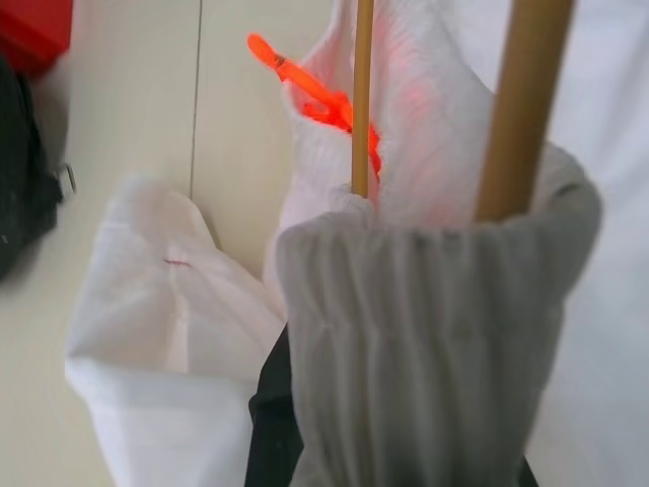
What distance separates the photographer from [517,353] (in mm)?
66

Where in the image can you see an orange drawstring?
(315, 93)

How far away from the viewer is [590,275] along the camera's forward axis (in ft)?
0.457

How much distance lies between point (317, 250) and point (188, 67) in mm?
289

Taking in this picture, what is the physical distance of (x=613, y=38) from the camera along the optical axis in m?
0.151

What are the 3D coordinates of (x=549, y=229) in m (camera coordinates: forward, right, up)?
(0.112, 0.064, 0.005)

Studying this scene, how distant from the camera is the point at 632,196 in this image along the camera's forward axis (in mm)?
138

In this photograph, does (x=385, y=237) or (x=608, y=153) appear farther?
(x=608, y=153)

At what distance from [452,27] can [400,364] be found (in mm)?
149

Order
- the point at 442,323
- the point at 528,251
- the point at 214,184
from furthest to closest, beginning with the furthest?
1. the point at 214,184
2. the point at 528,251
3. the point at 442,323

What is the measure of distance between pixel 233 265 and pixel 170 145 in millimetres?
132

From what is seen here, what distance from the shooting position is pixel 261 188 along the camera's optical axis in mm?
233

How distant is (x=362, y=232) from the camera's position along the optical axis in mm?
66

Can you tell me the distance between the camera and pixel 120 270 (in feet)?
0.656

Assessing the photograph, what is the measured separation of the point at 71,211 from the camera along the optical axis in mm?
337

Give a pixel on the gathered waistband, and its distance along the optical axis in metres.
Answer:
(425, 335), 0.057 metres

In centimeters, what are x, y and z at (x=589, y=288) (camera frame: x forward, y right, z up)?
(13.9, 9.3, -1.5)

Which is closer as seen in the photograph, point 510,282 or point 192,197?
point 510,282

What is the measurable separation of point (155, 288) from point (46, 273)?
203 mm
